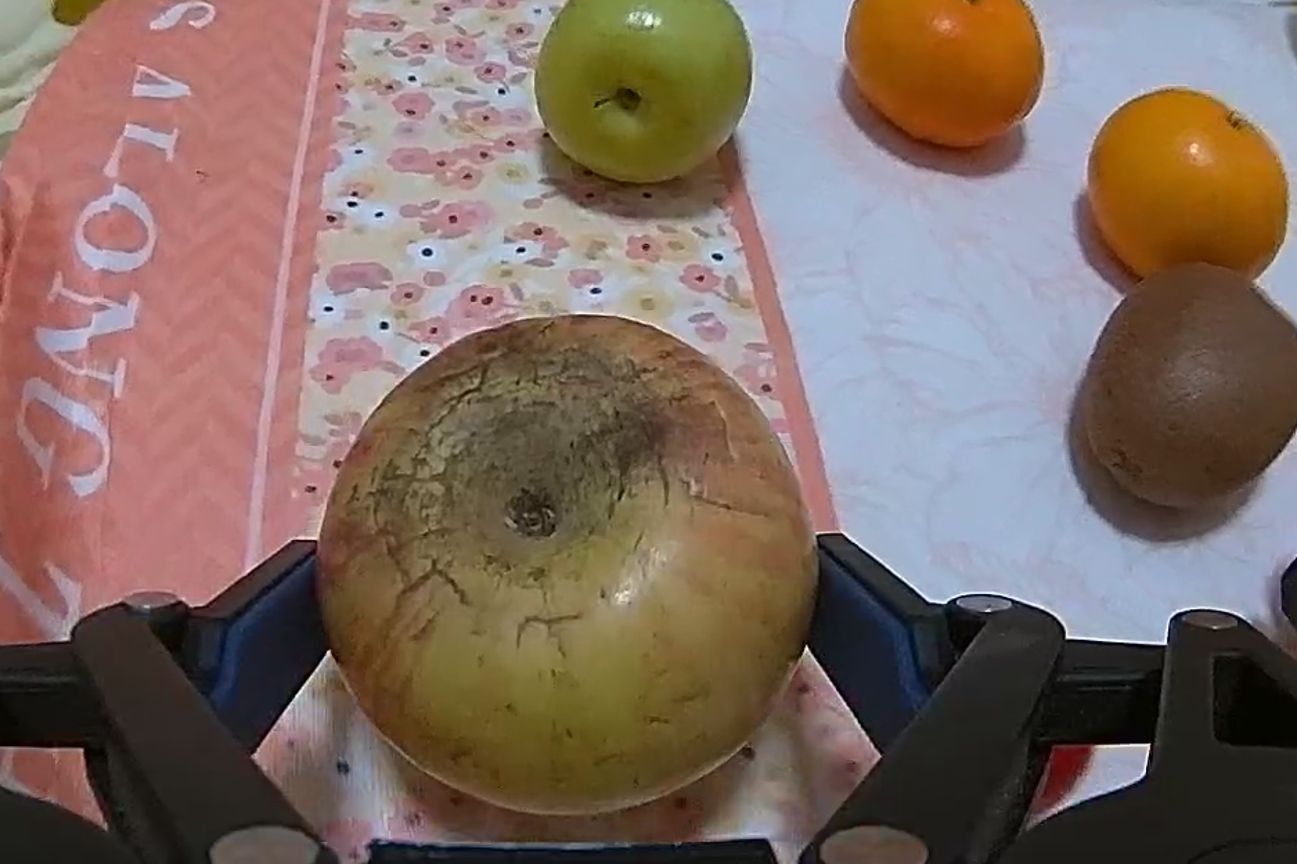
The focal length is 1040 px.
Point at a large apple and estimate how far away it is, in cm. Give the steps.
Pixel: (642, 72)
Edges: (550, 27), (737, 121)
Span in the image = √((737 − 550)² + (121 − 27)²) = 209 px
Real span ≈ 5.0 cm
Distance = focal length × real span / span in the image = 1040 × 5.0 / 209 = 24.9 cm
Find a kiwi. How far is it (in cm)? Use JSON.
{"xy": [1196, 380], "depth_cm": 18.9}
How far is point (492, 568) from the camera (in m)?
0.120
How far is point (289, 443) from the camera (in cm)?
20.8
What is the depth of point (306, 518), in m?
0.197
